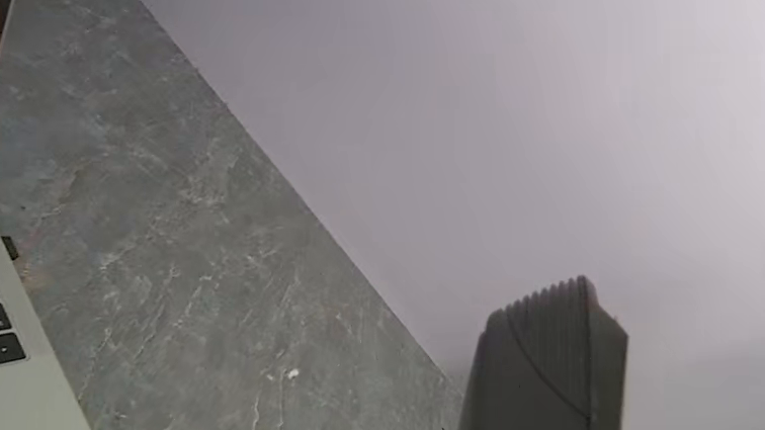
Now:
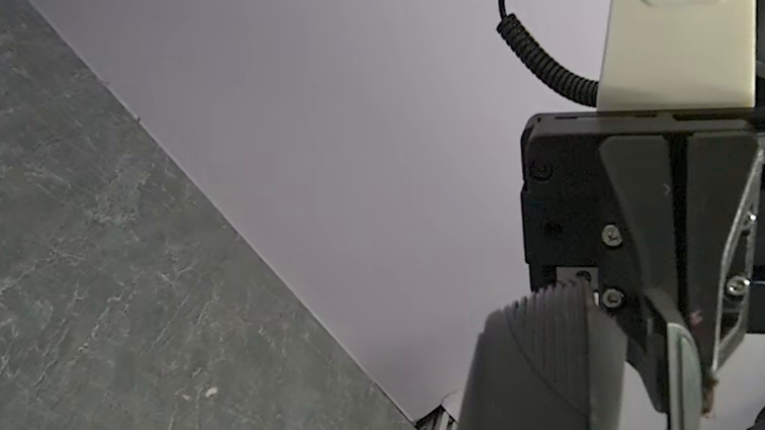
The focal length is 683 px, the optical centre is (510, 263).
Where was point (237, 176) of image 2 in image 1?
[318, 163]
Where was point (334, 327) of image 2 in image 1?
[405, 316]
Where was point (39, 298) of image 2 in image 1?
[139, 274]
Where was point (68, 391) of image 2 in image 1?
[164, 365]
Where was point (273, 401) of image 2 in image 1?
[349, 386]
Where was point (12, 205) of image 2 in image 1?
[115, 183]
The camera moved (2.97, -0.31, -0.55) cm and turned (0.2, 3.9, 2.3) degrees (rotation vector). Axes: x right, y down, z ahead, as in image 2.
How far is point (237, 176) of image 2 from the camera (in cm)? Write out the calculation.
Match in image 1: (318, 163)
Lens distortion: small
With the camera's turn undone = (318, 163) rotated by (-0.2, -3.9, -2.3) degrees = (263, 172)
Disparity in x = 263 - 237 = 26 px
Pixels from centre = 263 - 510 = -247 px
Depth = (focal length × move right - pixels from centre × move ahead) / disparity = (683 × 2.97 - (-247) × (-0.55)) / 26 = (2028.51 - 135.85) / 26 = 1892.66 / 26 = 72.8 cm
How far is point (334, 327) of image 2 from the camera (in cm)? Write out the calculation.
Match in image 1: (405, 316)
Lens distortion: small
With the camera's turn undone = (405, 316) rotated by (-0.2, -3.9, -2.3) degrees = (359, 324)
Disparity in x = 359 - 334 = 25 px
Pixels from centre = 359 - 510 = -151 px
Depth = (focal length × move right - pixels from centre × move ahead) / disparity = (683 × 2.97 - (-151) × (-0.55)) / 25 = (2028.51 - 83.05) / 25 = 1945.46 / 25 = 77.8 cm
